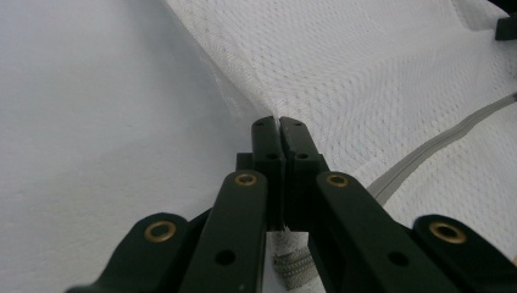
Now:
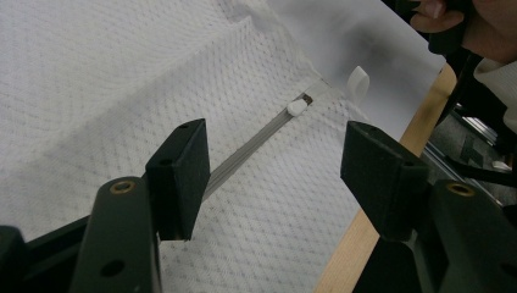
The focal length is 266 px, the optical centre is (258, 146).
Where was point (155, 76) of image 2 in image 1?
[398, 61]
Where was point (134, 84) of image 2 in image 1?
[385, 62]
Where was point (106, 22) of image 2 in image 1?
[363, 12]
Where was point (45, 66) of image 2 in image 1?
[333, 29]
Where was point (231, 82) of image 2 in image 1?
[440, 85]
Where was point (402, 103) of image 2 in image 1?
out of view
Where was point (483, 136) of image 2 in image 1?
out of view
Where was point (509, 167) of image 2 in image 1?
out of view
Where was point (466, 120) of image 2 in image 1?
out of view
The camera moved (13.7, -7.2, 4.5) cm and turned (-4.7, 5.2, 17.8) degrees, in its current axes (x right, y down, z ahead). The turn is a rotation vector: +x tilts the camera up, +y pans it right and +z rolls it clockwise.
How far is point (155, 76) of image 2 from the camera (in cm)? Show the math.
Same point in image 1: (398, 61)
Lens distortion: small
With the camera's turn undone = (398, 61) rotated by (4.7, -5.2, -17.8) degrees = (338, 5)
Shift in x = 338 − 155 = 183 px
Pixels from centre = 338 − 258 = 80 px
Depth = (focal length × move right − pixels from centre × move ahead) ÷ shift = (266 × 13.7 − 80 × 4.5) ÷ 183 = (3644.2 − 360) ÷ 183 = 3284.2 ÷ 183 = 17.9 cm
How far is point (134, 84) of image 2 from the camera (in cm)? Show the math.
Same point in image 1: (385, 62)
Lens distortion: small
With the camera's turn undone = (385, 62) rotated by (4.7, -5.2, -17.8) degrees = (326, 9)
Shift in x = 326 − 134 = 192 px
Pixels from centre = 326 − 258 = 68 px
Depth = (focal length × move right − pixels from centre × move ahead) ÷ shift = (266 × 13.7 − 68 × 4.5) ÷ 192 = (3644.2 − 306) ÷ 192 = 3338.2 ÷ 192 = 17.4 cm
